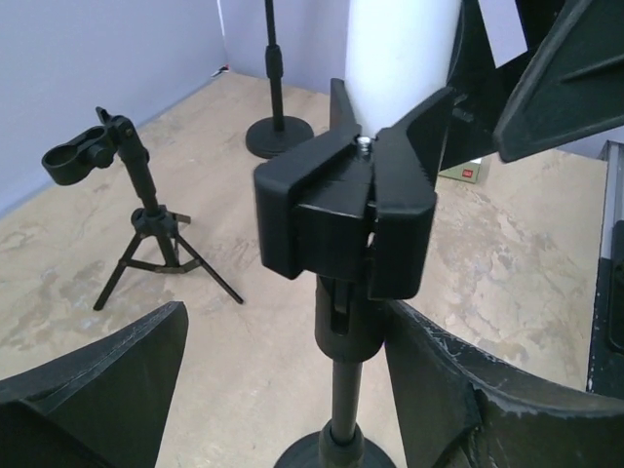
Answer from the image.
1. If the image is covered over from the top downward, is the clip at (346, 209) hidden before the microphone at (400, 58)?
No.
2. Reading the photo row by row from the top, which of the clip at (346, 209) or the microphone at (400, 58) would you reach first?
The microphone.
